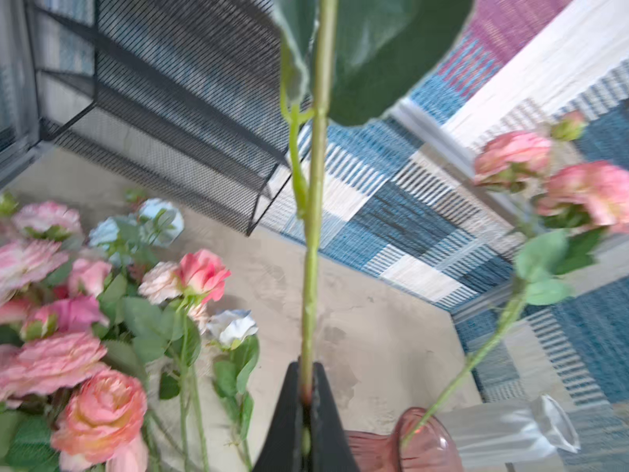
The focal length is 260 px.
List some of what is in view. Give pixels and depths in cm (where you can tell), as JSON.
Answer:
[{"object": "black mesh rack", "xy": [175, 102]}, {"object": "pink rose spray", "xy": [595, 196], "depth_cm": 25.4}]

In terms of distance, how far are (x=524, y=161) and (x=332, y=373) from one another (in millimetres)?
446

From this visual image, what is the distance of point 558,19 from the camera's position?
37.6 centimetres

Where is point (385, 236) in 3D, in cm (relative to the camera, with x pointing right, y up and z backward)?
(18.7, 0.0, -70.5)

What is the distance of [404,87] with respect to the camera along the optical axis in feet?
0.259

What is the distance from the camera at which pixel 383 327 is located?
2.249 feet

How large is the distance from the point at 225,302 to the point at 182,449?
0.199 metres

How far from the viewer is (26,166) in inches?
16.44

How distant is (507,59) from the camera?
1.358ft

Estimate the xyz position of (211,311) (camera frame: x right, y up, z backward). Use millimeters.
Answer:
(-178, -121, -454)

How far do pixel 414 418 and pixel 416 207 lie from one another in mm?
445

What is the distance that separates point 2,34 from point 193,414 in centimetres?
55.3

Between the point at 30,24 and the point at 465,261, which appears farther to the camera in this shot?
the point at 465,261

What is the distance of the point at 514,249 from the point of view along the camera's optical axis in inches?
29.08

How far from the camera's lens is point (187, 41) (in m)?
0.390

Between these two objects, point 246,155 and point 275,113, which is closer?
point 275,113

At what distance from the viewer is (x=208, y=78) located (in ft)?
1.407

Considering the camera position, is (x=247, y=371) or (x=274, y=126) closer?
(x=247, y=371)
